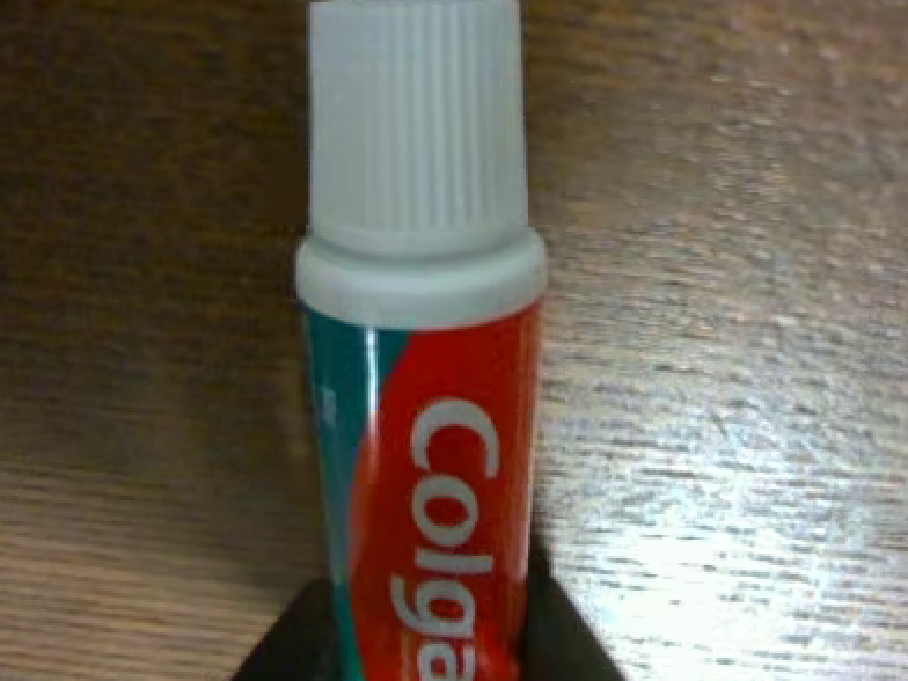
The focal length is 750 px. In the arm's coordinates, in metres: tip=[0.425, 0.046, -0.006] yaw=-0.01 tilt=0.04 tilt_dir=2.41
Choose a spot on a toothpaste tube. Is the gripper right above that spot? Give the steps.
Toothpaste tube: pixel (418, 394)
Going straight down, the gripper lands at: (408, 618)
Gap right in the picture ≈ 0.002 m
Gap up in the picture ≈ 0.041 m
Picture right, in the arm's axes = (cos(yaw), sin(yaw)) = (cos(-0.01), sin(-0.01)) = (1.000, -0.010)
Picture up, in the arm's axes = (-sin(yaw), cos(yaw)) = (0.010, 1.000)
Move = gap right × picture right + gap up × picture up = 0.002 × (1.000, -0.010) + 0.041 × (0.010, 1.000) = (0.002, 0.041) m
New position = tip + move = (0.425, 0.046) + (0.002, 0.041) = (0.427, 0.087) m
Distance to move = √(0.002² + 0.041²) = 0.041 m
Lined up (within 0.02 m)? 0.041 ≥ 0.02, so no
